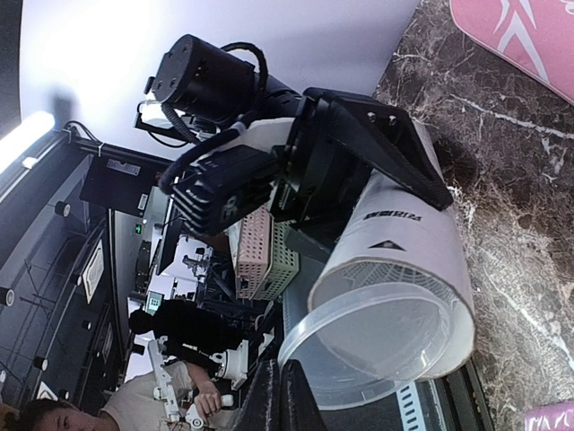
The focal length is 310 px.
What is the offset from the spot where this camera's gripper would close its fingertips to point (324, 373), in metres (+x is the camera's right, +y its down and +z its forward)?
(0.017, 0.009, 0.015)

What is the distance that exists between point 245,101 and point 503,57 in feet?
1.082

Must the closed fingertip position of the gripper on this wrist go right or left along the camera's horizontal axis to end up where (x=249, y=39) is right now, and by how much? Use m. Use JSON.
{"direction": "left", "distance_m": 0.064}

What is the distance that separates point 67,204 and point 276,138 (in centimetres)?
406.7

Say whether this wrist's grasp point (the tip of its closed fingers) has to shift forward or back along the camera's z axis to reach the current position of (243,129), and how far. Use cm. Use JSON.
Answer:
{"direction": "forward", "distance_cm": 7.5}

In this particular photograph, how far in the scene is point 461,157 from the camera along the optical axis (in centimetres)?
34.9

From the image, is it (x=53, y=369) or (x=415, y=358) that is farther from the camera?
(x=53, y=369)

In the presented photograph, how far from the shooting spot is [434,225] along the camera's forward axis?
0.404 ft

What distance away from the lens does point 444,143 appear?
0.386m

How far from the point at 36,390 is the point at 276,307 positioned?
434.0cm

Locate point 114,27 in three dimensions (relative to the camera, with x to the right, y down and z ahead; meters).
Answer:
(-0.383, -0.440, 0.553)

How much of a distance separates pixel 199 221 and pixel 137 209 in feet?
2.892

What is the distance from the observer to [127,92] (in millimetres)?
665

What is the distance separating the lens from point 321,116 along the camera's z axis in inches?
6.74

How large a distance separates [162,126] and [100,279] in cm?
561.5

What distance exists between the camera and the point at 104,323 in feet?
16.088

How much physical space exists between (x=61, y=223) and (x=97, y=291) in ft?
5.113

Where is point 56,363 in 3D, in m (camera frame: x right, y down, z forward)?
(-3.331, 2.201, 3.422)

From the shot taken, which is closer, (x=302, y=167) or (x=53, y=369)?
(x=302, y=167)

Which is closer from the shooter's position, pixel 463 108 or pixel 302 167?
pixel 302 167

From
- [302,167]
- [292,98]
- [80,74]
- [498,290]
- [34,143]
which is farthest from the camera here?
[80,74]

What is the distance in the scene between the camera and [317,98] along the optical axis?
0.559ft

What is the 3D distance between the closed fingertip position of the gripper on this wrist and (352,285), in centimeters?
4.2

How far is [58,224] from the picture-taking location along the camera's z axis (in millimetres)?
3943

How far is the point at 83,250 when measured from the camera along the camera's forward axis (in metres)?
4.548

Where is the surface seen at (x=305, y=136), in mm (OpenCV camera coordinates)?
(17, -49, 187)

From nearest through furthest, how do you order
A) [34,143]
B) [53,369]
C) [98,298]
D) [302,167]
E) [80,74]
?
[302,167] → [34,143] → [80,74] → [53,369] → [98,298]
